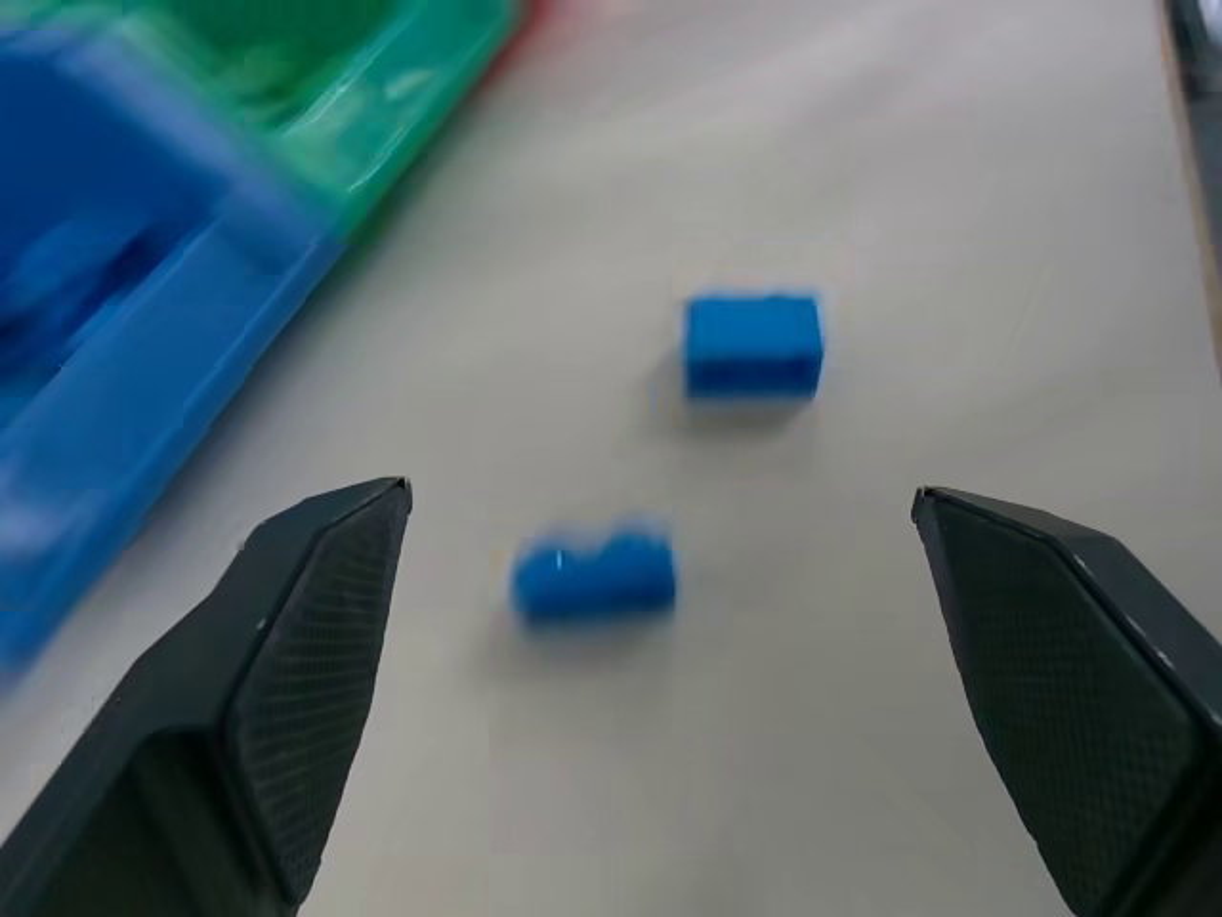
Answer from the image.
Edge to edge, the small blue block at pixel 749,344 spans 3.2 cm.
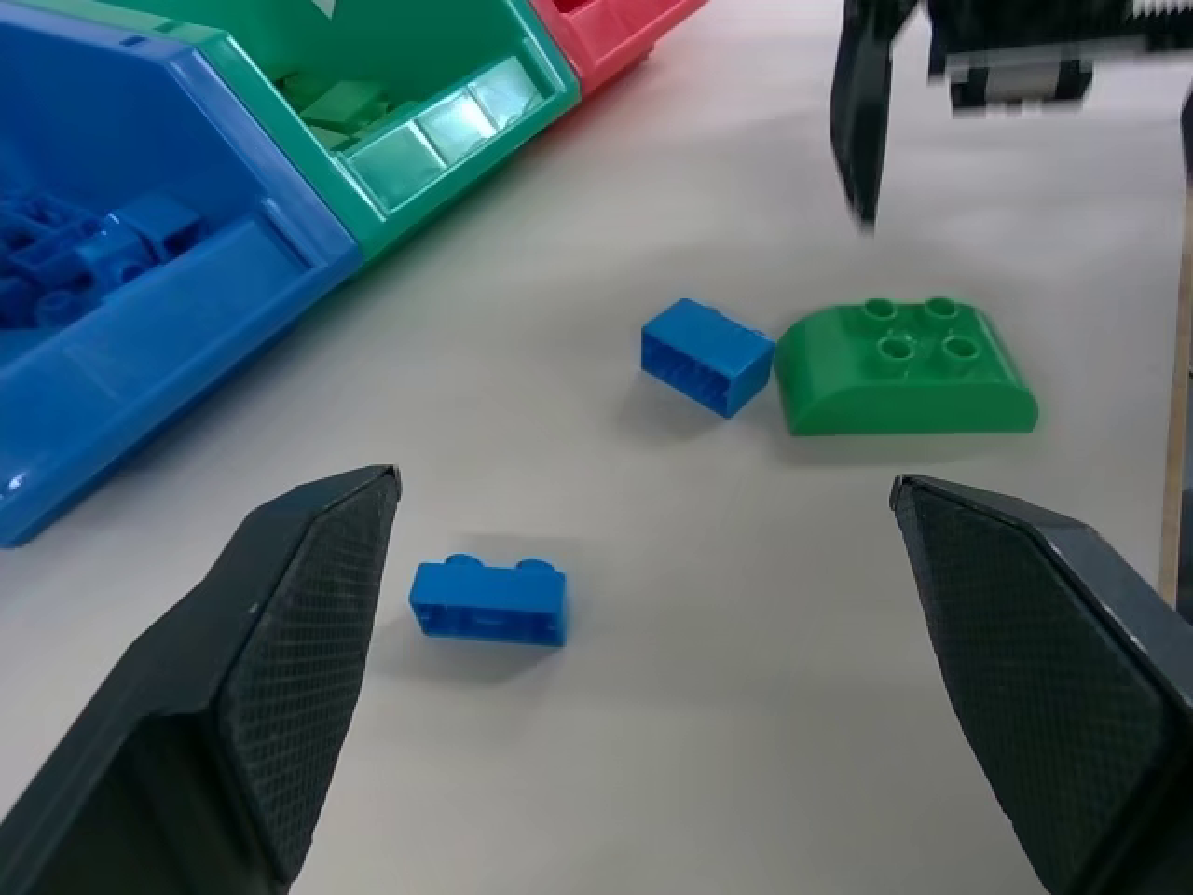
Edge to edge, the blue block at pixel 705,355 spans 2.4 cm.
